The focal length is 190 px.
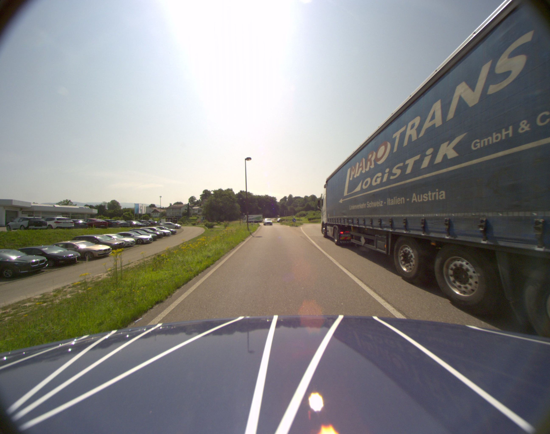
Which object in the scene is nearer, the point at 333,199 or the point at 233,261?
the point at 233,261

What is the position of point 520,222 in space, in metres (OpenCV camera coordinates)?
(2.68, 0.04, 2.12)

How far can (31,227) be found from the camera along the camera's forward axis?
20.0 meters

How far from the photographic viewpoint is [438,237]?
3.26m

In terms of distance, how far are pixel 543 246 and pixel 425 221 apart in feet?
5.33

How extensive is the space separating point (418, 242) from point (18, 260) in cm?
2123

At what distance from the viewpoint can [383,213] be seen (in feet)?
16.5

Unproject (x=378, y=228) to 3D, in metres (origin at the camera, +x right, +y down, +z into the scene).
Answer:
(2.87, 0.26, 5.39)

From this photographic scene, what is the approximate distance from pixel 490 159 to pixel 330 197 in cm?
864

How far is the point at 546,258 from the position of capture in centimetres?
190

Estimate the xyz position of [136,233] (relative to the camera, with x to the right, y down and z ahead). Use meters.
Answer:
(-18.68, 1.96, 25.86)

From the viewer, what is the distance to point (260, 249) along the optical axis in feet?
32.8

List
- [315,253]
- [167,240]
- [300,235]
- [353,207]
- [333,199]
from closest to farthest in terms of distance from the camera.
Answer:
[353,207], [315,253], [333,199], [300,235], [167,240]

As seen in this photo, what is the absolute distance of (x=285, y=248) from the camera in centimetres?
1030

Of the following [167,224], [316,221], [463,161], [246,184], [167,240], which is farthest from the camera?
[316,221]

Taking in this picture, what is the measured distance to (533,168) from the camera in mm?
1983

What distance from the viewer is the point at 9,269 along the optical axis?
12.2 metres

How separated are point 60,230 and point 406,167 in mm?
32730

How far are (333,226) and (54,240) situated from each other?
27.6 meters

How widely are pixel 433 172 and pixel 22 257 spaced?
22270mm

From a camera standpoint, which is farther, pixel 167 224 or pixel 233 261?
pixel 167 224

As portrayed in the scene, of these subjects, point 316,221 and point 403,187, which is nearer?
point 403,187

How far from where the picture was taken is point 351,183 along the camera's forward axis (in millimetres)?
7589
